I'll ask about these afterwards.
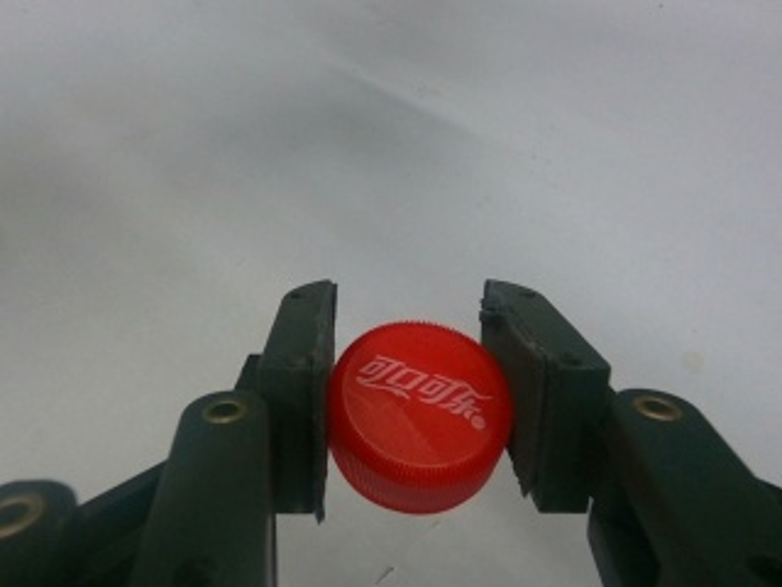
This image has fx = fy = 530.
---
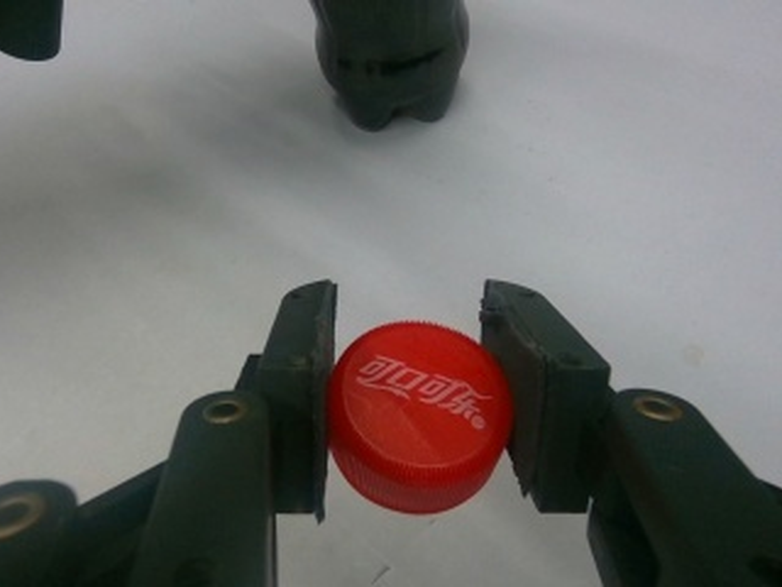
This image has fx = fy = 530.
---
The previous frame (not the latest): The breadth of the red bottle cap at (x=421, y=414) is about 28mm.
